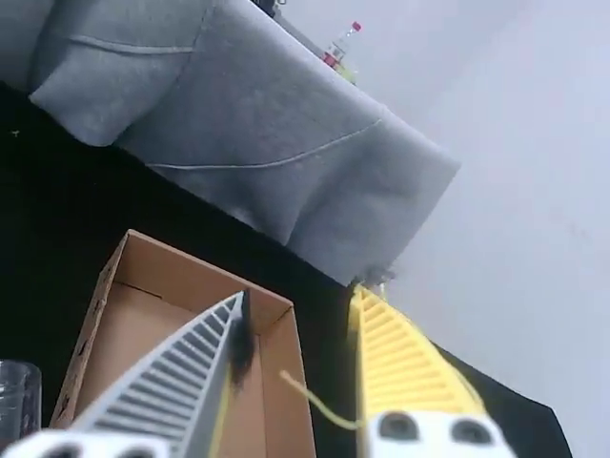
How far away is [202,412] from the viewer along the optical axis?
0.09m

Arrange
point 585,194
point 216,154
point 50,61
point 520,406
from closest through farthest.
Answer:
point 50,61 < point 216,154 < point 520,406 < point 585,194

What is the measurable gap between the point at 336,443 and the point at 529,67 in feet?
3.92

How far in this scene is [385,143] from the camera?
46.4 centimetres

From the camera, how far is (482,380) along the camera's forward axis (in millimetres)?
644

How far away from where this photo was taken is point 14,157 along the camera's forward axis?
375 mm

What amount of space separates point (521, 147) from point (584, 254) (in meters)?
0.35

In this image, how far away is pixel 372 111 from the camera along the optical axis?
1.399ft

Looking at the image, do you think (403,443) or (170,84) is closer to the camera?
(403,443)

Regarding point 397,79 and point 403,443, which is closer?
point 403,443

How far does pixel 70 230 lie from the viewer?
358mm

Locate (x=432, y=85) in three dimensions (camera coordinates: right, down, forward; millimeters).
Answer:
(461, -469, 1467)

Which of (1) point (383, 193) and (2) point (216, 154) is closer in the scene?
(2) point (216, 154)

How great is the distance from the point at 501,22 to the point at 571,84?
404 millimetres

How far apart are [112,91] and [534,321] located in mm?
868

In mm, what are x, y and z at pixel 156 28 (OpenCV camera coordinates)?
(-110, -154, 343)

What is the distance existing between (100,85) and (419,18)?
1.61 meters

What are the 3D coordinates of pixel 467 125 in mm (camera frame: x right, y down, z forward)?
(502, -289, 1270)

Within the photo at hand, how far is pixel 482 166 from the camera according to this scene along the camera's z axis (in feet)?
3.81

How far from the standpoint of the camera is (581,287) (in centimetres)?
83.9

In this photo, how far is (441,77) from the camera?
145.1 cm

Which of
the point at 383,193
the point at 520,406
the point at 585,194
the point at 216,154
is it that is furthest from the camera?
the point at 585,194

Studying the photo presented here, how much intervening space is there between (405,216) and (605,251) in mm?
535
